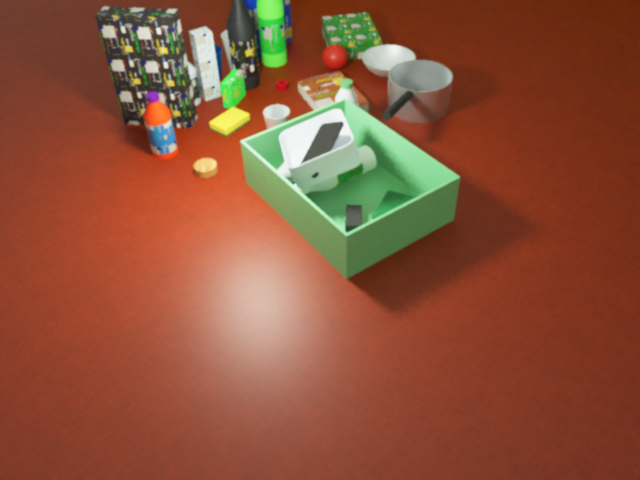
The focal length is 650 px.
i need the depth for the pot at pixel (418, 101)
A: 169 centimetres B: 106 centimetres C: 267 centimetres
A: 169 centimetres
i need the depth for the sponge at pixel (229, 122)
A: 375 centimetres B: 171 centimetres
B: 171 centimetres
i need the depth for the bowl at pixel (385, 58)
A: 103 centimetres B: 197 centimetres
B: 197 centimetres
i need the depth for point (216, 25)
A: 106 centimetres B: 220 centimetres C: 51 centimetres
B: 220 centimetres
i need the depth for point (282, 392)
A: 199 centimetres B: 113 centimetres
B: 113 centimetres
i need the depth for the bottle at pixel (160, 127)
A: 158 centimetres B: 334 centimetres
A: 158 centimetres
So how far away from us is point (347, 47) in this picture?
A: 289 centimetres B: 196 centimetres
B: 196 centimetres
